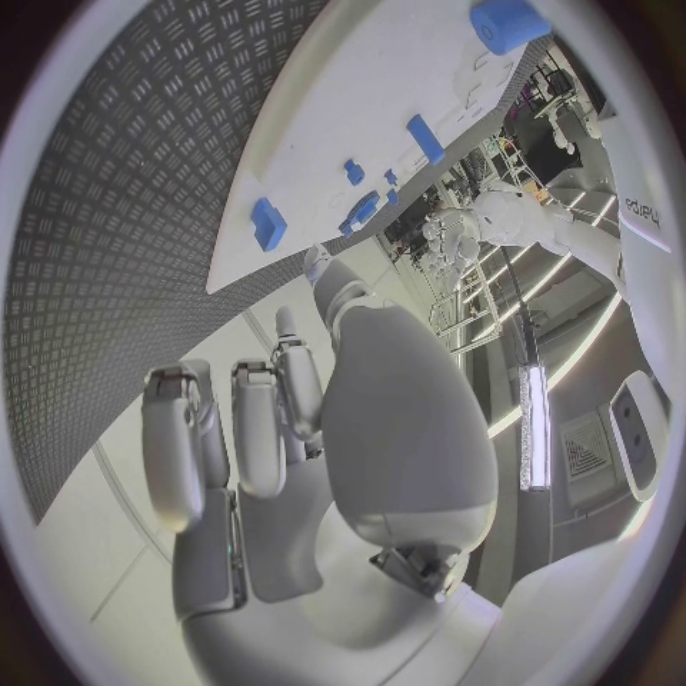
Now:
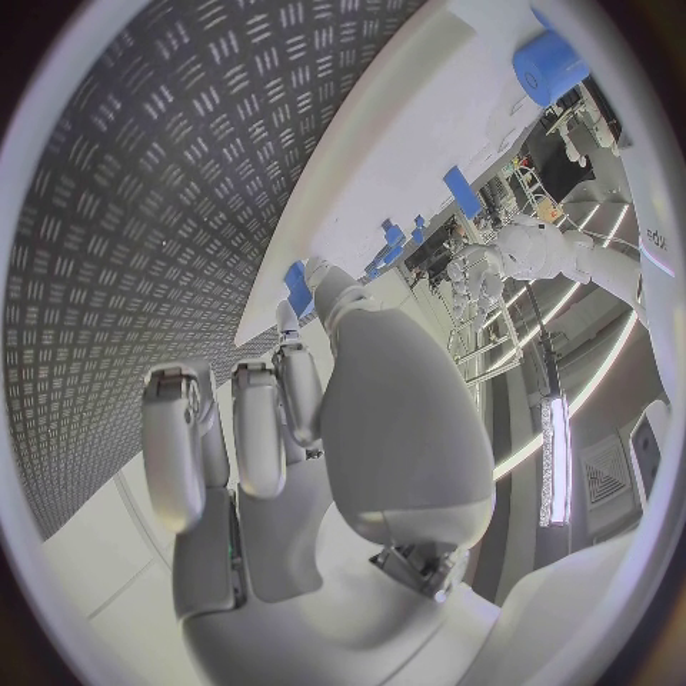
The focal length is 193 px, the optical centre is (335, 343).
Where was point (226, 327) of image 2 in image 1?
[197, 269]
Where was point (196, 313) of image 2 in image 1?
[167, 245]
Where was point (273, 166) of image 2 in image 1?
[235, 100]
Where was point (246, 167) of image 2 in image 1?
[212, 100]
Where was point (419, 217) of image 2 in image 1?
[390, 173]
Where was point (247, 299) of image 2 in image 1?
[216, 237]
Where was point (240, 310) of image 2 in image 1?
[210, 250]
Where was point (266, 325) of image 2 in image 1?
[239, 273]
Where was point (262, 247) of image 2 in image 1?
[227, 180]
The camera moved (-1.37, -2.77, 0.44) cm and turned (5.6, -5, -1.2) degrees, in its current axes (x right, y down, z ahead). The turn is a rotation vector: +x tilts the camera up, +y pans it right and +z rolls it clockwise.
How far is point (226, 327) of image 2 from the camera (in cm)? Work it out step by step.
Same point in image 1: (197, 269)
Lens distortion: too large to triangulate
Depth ≈ 13.9 cm
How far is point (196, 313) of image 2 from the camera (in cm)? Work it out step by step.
Same point in image 1: (167, 245)
Lens distortion: too large to triangulate
Depth ≈ 9.5 cm
